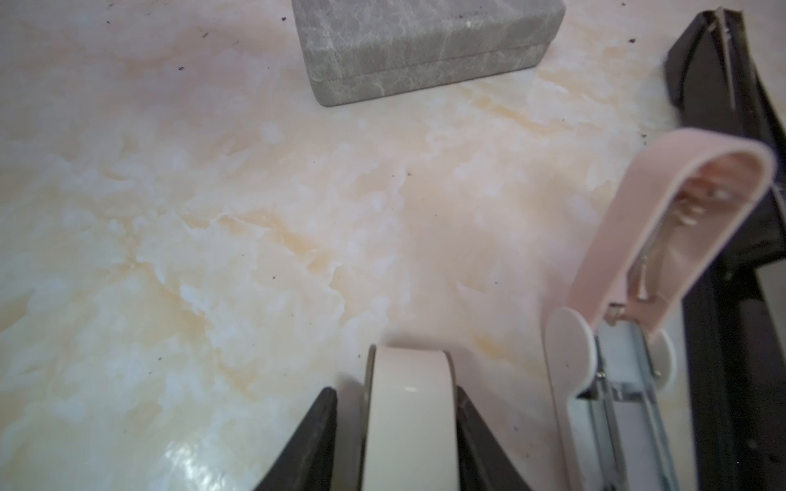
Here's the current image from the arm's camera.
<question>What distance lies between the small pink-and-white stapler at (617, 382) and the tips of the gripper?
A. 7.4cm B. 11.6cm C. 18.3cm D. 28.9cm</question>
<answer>A</answer>
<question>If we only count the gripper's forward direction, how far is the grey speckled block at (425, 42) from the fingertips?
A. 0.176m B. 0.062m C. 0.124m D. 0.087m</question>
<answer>C</answer>
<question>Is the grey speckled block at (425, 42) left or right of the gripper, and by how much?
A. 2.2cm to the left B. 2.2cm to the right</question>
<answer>B</answer>
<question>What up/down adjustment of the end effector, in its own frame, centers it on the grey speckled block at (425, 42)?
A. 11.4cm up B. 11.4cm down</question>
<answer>A</answer>
